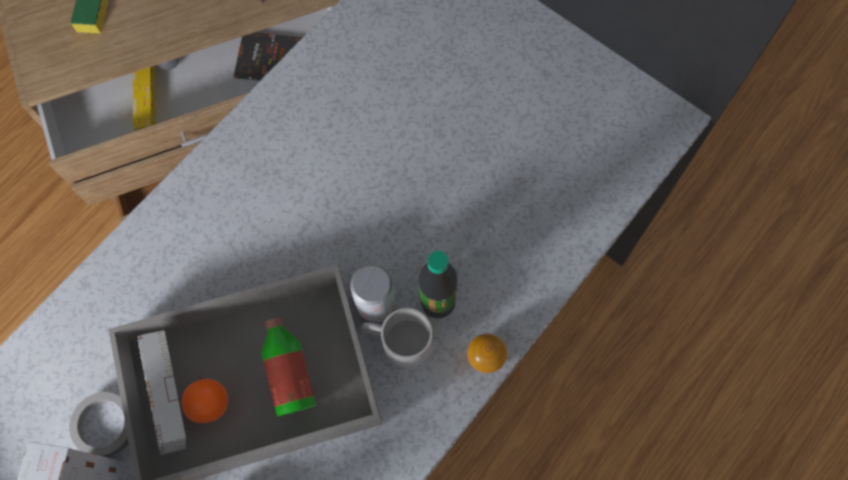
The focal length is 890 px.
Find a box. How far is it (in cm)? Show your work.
Location: (162, 392)
Edges: (150, 333), (174, 451)
Span in the image = sqrt((174 - 150)**2 + (451 - 333)**2) = 120 px
Real span ~ 18.8 cm
Distance = focal length * real span / span in the image = 890 * 18.8 / 120 = 139.4 cm
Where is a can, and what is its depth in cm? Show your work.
Location: (373, 292)
Edges: (354, 299), (392, 287)
Span in the image = sqrt((392 - 354)**2 + (299 - 287)**2) = 40 px
Real span ~ 6.2 cm
Distance = focal length * real span / span in the image = 890 * 6.2 / 40 = 137.9 cm
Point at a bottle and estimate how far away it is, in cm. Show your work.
Location: (286, 369)
Edges: (273, 319), (296, 410)
Span in the image = sqrt((296 - 273)**2 + (410 - 319)**2) = 94 px
Real span ~ 14.9 cm
Distance = focal length * real span / span in the image = 890 * 14.9 / 94 = 141.1 cm
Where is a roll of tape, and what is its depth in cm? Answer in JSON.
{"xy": [79, 420], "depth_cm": 143.7}
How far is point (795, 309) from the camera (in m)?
2.404
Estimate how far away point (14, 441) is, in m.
1.445
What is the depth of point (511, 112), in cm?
162.1
